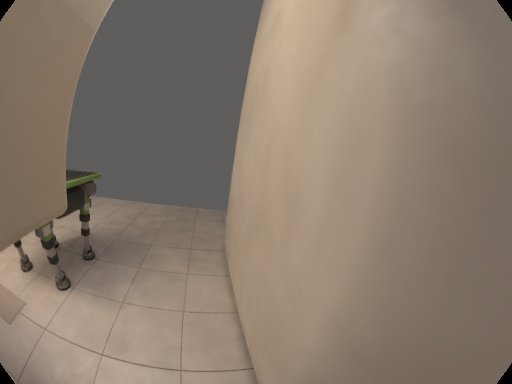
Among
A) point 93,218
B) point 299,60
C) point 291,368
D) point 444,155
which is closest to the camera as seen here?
point 444,155

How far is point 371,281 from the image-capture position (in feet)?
0.508

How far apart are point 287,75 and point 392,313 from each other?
544 millimetres

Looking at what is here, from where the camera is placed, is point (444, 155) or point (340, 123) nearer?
point (444, 155)

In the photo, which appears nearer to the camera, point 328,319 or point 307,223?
point 328,319

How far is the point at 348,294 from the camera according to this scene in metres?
0.182

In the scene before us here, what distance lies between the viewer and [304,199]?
0.320m

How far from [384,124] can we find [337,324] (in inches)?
9.85

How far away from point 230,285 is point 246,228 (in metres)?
0.436

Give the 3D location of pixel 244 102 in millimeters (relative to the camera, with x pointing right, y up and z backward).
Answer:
(-76, 590, -1125)

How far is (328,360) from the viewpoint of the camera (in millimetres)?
172

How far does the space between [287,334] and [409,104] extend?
422mm

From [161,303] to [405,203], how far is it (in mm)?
935

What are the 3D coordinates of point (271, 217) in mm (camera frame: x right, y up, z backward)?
(39, -65, -468)

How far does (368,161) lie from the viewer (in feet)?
0.600

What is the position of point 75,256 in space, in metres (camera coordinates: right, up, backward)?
(-1.126, -0.402, -0.713)

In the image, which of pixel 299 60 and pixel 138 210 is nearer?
pixel 299 60

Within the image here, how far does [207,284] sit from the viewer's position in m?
0.894

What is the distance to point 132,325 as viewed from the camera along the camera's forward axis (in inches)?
19.34

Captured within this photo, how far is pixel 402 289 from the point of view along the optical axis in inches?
4.55

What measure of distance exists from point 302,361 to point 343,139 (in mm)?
375

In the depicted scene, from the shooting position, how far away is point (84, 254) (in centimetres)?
74.0

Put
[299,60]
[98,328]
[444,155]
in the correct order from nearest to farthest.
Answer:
[444,155], [299,60], [98,328]
